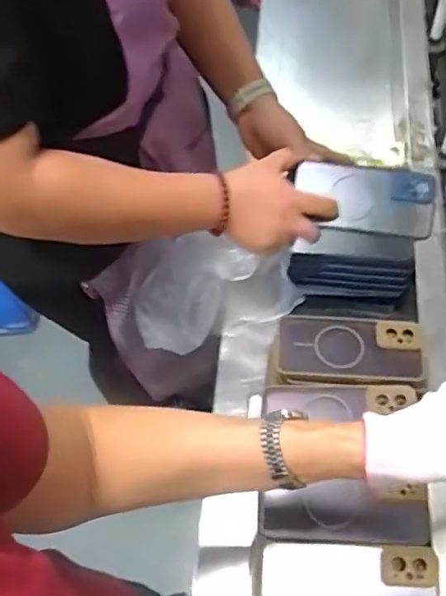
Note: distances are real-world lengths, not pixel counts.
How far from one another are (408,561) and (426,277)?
35.8 cm

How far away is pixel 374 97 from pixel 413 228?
0.681 metres

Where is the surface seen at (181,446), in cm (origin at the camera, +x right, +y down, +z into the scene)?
(-2.9, 10.5, 39.5)

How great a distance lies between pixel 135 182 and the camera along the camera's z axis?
23.57 inches

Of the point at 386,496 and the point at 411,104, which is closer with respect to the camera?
the point at 386,496

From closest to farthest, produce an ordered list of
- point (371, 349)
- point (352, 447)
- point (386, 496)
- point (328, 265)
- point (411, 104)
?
point (352, 447)
point (386, 496)
point (371, 349)
point (328, 265)
point (411, 104)

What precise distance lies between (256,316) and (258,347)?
0.094 m

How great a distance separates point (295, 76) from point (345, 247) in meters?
0.577

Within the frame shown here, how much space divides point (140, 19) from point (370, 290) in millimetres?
399

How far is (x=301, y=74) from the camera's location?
3.869 feet

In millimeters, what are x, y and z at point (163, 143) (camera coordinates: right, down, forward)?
(-67, -179, 731)

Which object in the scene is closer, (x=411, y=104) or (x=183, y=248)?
(x=183, y=248)

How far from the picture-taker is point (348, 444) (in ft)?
1.216

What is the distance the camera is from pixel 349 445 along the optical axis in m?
0.371

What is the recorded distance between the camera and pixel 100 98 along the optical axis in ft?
2.036

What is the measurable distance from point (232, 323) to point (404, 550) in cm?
38.5

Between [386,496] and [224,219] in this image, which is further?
[224,219]

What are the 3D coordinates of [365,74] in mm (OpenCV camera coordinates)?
(298, -451, 1222)

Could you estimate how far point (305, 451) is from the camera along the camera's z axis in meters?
0.379

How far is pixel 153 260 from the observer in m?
0.775

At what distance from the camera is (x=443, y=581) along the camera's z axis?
1.959 feet

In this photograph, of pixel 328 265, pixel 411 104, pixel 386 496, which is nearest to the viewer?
pixel 386 496

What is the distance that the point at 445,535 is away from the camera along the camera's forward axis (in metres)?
0.609
